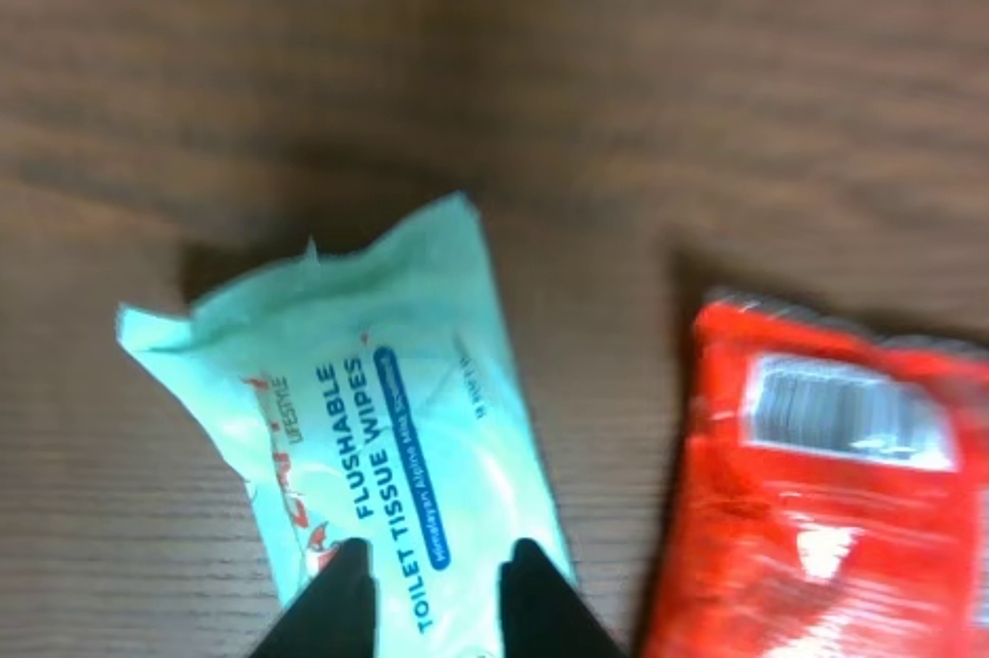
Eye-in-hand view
The horizontal offset in the image from the tool tip to the red packet at x=882, y=543 is 99 mm right.
The fingertips would draw even with the teal wipes pack at x=315, y=389 after a forward move of 51 mm.
The off-center distance of the white barcode label at x=827, y=408 from the gripper centerline is 90 mm right.
The axial distance from the jaws to the red packet at x=882, y=543 is 42 mm.
